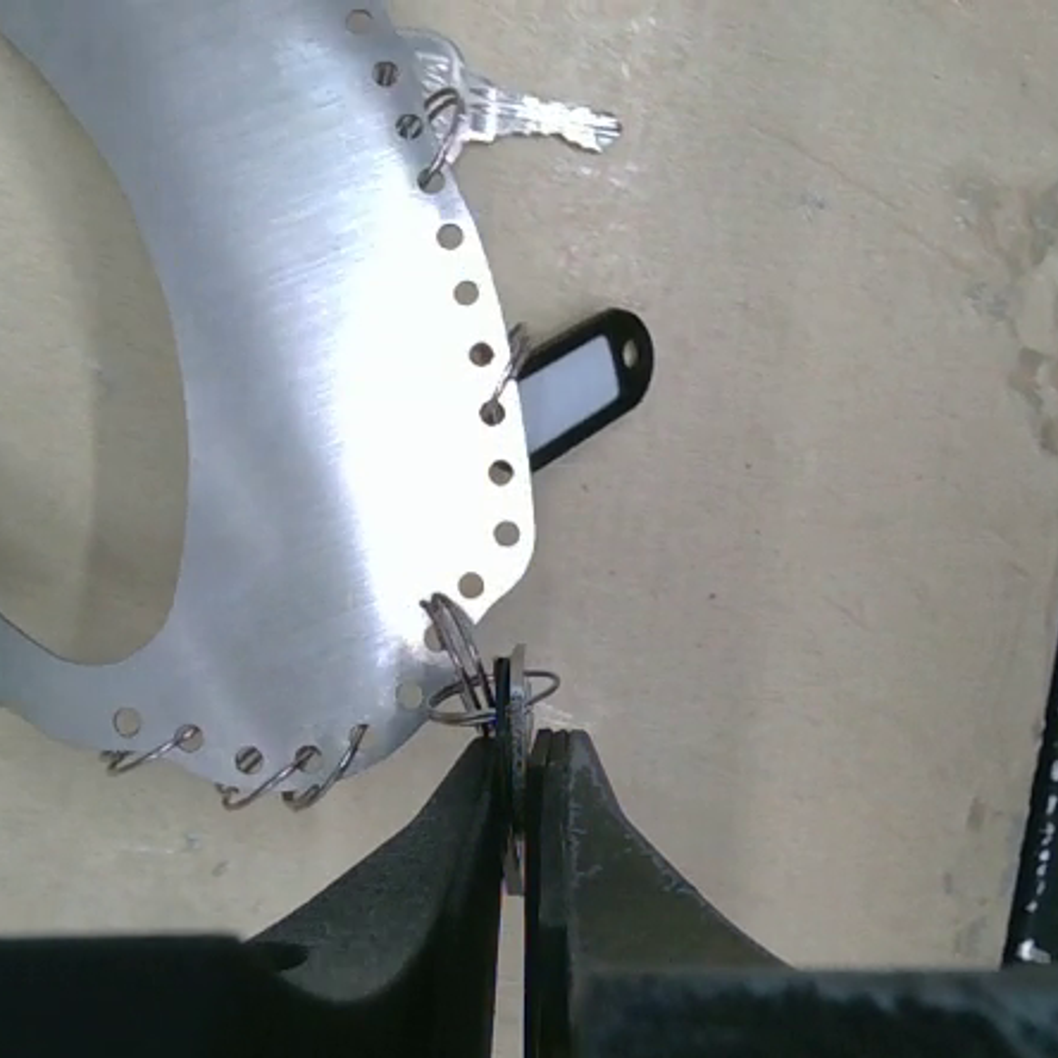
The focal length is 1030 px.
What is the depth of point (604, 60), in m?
0.210
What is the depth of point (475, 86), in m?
0.200
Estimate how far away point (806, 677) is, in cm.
24.8
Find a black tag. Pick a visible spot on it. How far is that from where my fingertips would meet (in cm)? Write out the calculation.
Where the fingertips would meet: at (534, 749), depth: about 14.8 cm
Black tag: at (577, 389), depth: about 21.3 cm
Ahead = object depth - fingertip depth = 21.3 - 14.8 = 6.5 cm
Right of the fingertips: about 0.5 cm
Down from the fingertips: about -6.4 cm
Straight-line distance = sqrt(ahead^2 + right^2 + down^2) = sqrt(6.5^2 + 0.5^2 + (-6.4)^2) = 9.1 cm
